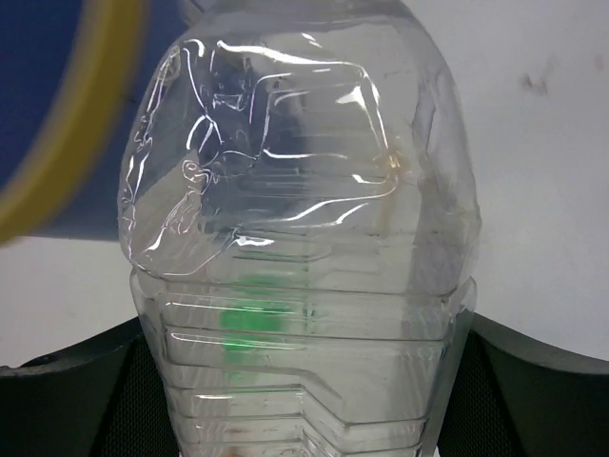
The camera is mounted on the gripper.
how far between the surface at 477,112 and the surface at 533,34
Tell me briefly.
A string stretched from the surface at 477,112 to the surface at 533,34 would measure 0.088 m.

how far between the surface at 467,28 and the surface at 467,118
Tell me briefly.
A string stretched from the surface at 467,28 to the surface at 467,118 would measure 0.100 m.

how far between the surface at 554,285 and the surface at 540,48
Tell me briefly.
A string stretched from the surface at 554,285 to the surface at 540,48 would measure 0.222 m.

